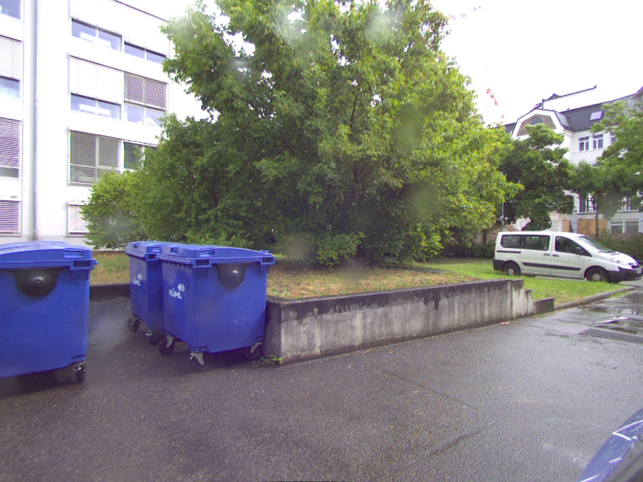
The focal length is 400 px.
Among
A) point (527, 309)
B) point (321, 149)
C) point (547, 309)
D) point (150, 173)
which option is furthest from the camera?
point (150, 173)

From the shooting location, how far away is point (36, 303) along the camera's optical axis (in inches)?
139

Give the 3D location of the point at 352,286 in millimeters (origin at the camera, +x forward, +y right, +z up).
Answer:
(5881, 444, -643)

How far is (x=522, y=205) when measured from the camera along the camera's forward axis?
30599mm

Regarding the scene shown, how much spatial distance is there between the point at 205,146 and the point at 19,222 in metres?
10.9

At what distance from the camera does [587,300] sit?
1046cm

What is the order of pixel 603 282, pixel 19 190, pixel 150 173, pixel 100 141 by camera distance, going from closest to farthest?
pixel 150 173, pixel 603 282, pixel 19 190, pixel 100 141

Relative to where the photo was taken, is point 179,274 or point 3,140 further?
point 3,140

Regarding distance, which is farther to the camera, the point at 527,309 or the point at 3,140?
the point at 3,140

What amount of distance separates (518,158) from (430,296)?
29.9 metres

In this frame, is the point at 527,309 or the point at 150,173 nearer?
the point at 527,309

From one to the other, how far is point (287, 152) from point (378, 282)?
4.07 metres

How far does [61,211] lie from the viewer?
53.9 feet

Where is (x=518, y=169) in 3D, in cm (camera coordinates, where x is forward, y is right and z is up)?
(3231, 1559, 546)

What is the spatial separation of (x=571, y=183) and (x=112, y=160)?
3024cm

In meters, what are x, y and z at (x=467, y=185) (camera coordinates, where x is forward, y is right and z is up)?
(9.80, 3.52, 1.28)

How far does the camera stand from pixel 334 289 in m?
5.59

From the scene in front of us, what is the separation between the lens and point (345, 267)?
9.78 m

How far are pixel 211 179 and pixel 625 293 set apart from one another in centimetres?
1231

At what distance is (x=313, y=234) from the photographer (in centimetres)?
881

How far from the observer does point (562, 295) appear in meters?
10.4

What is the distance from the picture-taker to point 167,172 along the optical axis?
9.48m

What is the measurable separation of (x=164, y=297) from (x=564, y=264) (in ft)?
49.1
